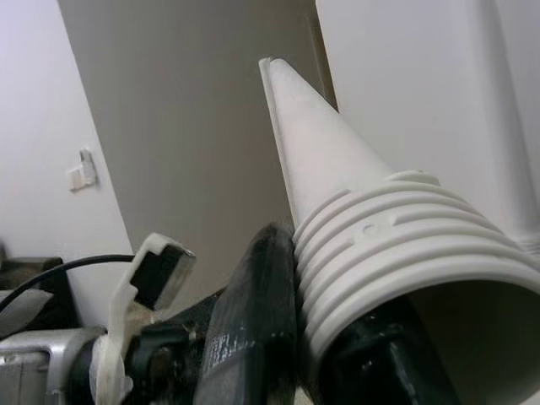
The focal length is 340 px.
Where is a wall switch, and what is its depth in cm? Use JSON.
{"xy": [82, 169], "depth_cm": 100.8}
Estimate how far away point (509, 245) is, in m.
0.064
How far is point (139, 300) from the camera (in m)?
0.183
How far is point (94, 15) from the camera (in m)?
0.898
